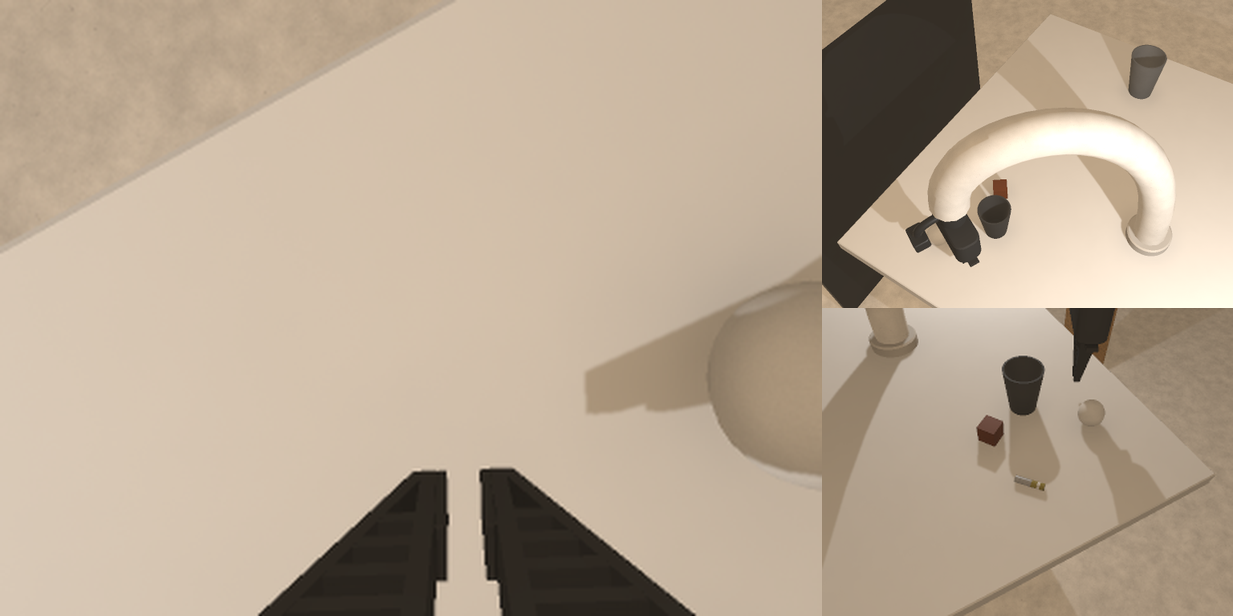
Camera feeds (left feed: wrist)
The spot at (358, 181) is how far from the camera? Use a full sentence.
The camera sees the spot at (358, 181) at a depth of 165 millimetres.

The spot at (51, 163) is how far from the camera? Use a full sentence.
The camera sees the spot at (51, 163) at a depth of 1066 millimetres.

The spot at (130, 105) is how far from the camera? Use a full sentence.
The camera sees the spot at (130, 105) at a depth of 1044 millimetres.

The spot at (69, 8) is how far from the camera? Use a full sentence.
The camera sees the spot at (69, 8) at a depth of 1025 millimetres.

